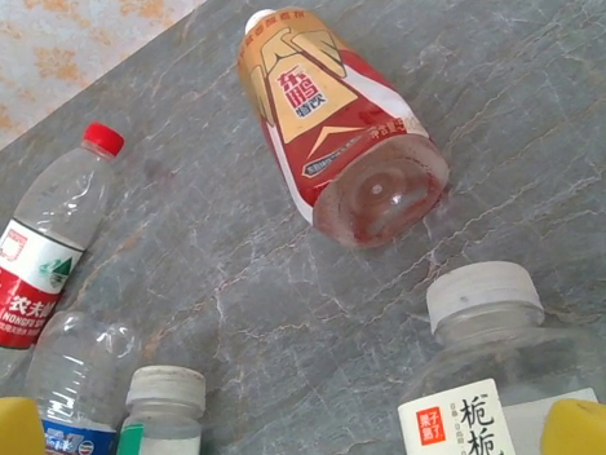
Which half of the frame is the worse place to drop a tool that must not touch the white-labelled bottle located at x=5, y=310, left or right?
Left
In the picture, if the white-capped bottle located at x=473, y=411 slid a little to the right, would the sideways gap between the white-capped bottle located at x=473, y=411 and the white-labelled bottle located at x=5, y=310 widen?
Yes
